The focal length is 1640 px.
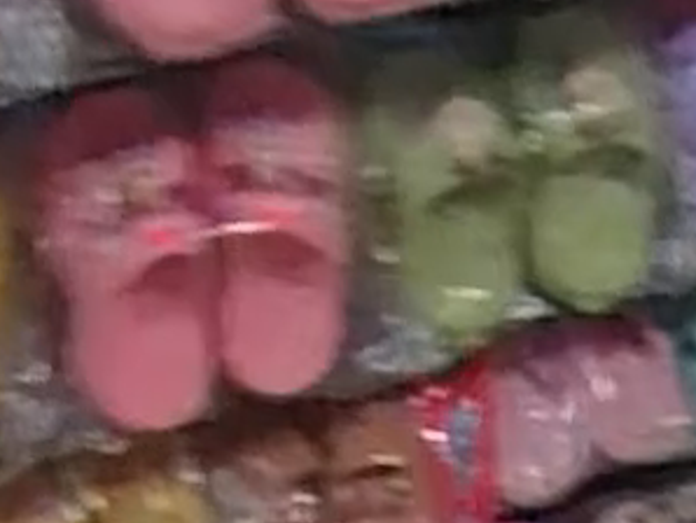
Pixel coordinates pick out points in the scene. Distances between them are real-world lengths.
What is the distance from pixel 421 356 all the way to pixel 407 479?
119 mm

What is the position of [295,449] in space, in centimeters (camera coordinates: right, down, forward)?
(-3.2, 11.4, 100.6)

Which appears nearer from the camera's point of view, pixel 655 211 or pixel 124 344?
pixel 124 344

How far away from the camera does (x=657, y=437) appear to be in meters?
1.071

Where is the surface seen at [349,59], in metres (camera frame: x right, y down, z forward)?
(0.001, -0.116, 0.936)

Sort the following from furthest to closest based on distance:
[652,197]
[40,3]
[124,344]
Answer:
[652,197] → [124,344] → [40,3]

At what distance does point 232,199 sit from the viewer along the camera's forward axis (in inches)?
34.24

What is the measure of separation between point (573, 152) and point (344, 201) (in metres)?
0.140

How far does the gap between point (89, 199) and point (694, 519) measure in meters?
0.427

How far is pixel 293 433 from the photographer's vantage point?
1008 mm

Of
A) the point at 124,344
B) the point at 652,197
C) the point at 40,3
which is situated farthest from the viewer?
the point at 652,197

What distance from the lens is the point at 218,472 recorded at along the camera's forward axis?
100.0 cm

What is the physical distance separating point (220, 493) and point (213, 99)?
0.815ft

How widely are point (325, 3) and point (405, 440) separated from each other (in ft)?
1.081

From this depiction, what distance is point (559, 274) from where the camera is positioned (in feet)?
3.219

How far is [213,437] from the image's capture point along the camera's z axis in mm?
1001

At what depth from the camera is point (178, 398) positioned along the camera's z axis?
90.0 cm

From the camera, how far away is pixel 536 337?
109.6 cm

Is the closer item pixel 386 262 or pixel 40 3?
pixel 40 3

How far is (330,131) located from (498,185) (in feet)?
0.331

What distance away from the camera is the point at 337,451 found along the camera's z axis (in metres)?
1.009

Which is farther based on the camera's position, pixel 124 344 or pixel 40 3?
pixel 124 344

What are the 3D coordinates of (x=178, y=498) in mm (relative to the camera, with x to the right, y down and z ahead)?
(-102, 141, 992)
